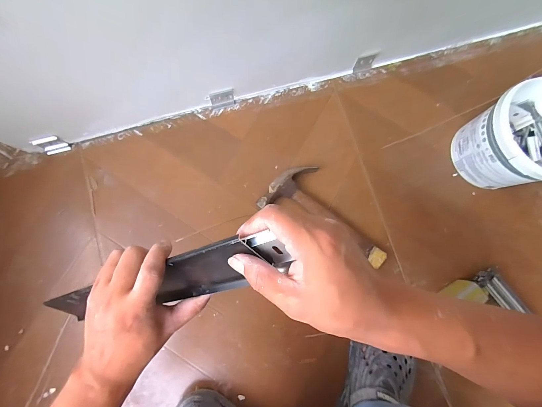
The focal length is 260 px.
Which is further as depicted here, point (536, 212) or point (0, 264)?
point (536, 212)

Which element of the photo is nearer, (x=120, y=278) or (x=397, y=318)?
(x=397, y=318)

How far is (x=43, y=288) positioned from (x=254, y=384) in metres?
0.47

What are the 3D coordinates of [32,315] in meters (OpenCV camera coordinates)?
(-0.483, 0.227, 0.528)

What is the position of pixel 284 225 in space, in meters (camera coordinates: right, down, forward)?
(0.010, 0.016, 0.193)

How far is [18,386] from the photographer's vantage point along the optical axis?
509 mm

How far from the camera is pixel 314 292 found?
0.18 m

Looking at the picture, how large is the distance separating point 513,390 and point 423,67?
2.230 feet

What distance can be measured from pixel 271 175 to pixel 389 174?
0.28m

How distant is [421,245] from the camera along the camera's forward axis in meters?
0.57

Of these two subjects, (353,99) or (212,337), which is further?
(353,99)

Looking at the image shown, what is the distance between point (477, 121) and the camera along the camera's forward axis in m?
0.54

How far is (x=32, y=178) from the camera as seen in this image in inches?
22.50

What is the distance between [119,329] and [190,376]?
35.4 cm

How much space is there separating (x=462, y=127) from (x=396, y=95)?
0.542 ft

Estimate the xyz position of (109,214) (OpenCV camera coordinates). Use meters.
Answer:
(-0.346, 0.024, 0.559)

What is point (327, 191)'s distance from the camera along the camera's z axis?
22.91 inches

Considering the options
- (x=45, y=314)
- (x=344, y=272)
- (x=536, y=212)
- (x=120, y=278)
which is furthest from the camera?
(x=536, y=212)

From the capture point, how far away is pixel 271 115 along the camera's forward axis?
0.61 m

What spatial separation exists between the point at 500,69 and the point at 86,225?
103.2 cm

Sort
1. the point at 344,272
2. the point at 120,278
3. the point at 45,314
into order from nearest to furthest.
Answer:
the point at 344,272 → the point at 120,278 → the point at 45,314

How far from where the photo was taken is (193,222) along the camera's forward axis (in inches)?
22.07

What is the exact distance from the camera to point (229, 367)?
525 millimetres
